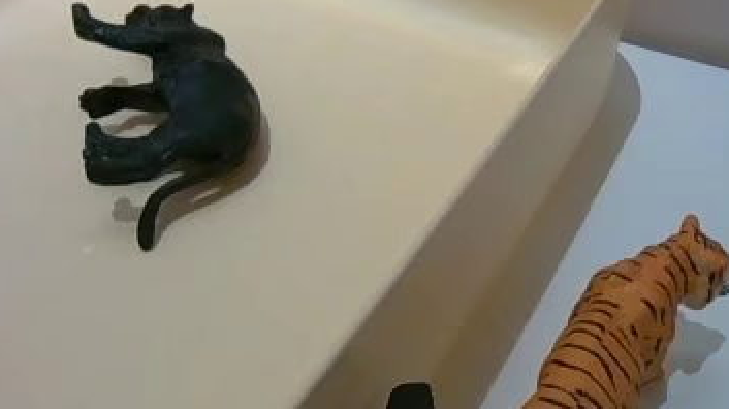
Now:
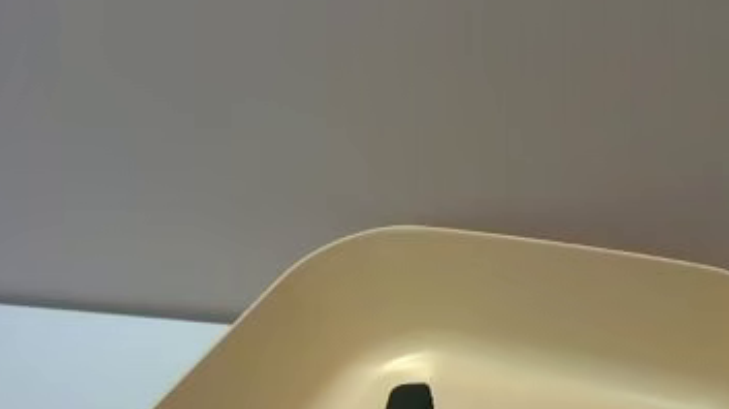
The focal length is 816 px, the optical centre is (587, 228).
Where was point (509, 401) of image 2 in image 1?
[296, 6]
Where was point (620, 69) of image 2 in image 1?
out of view
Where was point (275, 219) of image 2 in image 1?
out of view
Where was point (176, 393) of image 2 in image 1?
out of view
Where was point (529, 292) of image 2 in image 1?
out of view
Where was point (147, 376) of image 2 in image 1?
out of view
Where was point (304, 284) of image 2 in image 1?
out of view
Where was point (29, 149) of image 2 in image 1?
out of view
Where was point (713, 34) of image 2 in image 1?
out of view
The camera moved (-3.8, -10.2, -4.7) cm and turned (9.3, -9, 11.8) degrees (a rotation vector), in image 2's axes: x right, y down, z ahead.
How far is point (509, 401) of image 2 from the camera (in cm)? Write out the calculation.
Same point in image 1: (296, 6)
Lens distortion: small
Corrected for the turn = (296, 6) rotated by (-9.3, 9, -11.8) degrees = (416, 196)
Shift in y = 196 − 401 = -205 px
Pixels from centre = 196 − 228 = -32 px
Depth = (focal length × move down − pixels from centre × move ahead) ÷ shift = (816 × (-10.2) − (-32) × (-4.7)) ÷ (-205) = (-8323.2 − 150.4) ÷ (-205) = -8473.6 ÷ (-205) = 41.3 cm
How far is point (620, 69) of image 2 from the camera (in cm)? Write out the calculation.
Same point in image 1: out of view, so can't triangulate
Depth ≈ 31.7 cm
